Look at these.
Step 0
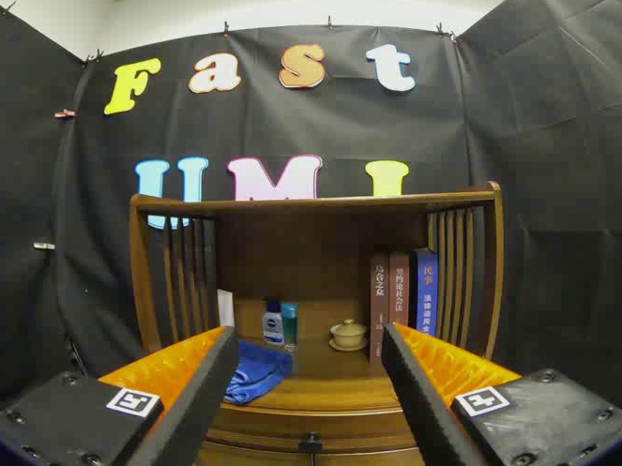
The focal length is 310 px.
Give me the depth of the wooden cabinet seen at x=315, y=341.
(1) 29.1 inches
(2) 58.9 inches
(1) 29.1 inches
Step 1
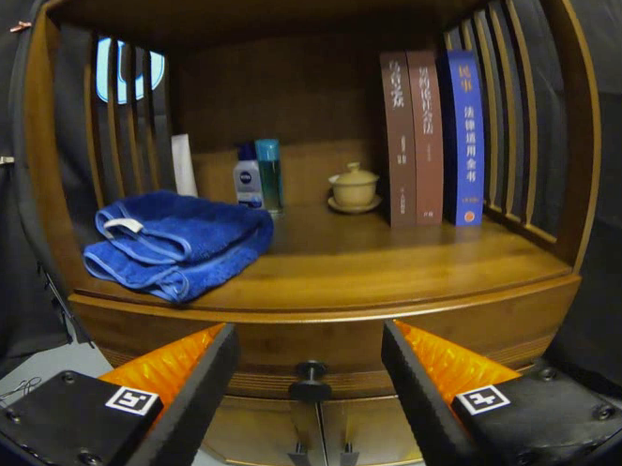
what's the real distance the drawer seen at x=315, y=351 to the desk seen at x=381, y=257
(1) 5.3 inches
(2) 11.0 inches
(1) 5.3 inches
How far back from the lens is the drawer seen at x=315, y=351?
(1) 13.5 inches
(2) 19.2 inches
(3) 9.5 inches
(3) 9.5 inches
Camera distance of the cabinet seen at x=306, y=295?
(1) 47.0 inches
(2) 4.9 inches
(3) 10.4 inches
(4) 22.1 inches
(3) 10.4 inches
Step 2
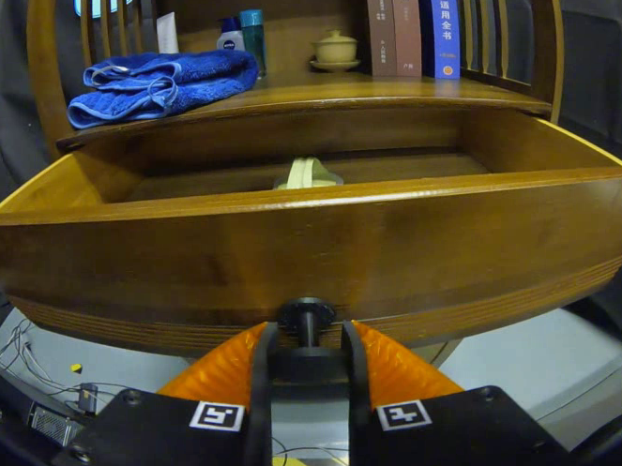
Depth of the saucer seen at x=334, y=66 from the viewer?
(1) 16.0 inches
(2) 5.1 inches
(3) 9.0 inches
(1) 16.0 inches
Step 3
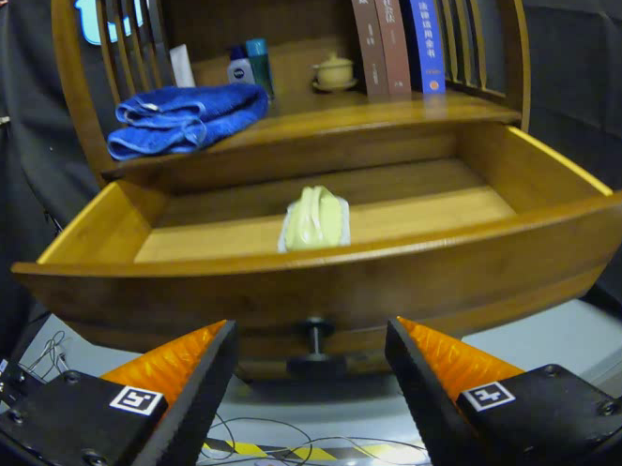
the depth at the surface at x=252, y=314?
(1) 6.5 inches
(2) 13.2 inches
(1) 6.5 inches
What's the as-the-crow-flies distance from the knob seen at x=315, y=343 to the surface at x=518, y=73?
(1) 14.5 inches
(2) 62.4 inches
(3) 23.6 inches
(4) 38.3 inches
(1) 14.5 inches
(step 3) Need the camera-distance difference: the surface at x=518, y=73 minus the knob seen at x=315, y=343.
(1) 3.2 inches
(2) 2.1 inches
(1) 3.2 inches
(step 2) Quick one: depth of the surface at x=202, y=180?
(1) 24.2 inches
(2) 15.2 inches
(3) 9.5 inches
(2) 15.2 inches
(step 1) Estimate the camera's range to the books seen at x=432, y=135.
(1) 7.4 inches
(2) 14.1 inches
(2) 14.1 inches
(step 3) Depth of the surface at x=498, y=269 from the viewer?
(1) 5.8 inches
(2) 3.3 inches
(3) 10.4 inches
(1) 5.8 inches
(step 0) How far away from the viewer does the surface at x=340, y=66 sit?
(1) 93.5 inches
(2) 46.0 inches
(2) 46.0 inches
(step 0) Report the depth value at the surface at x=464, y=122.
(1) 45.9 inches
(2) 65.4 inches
(1) 45.9 inches
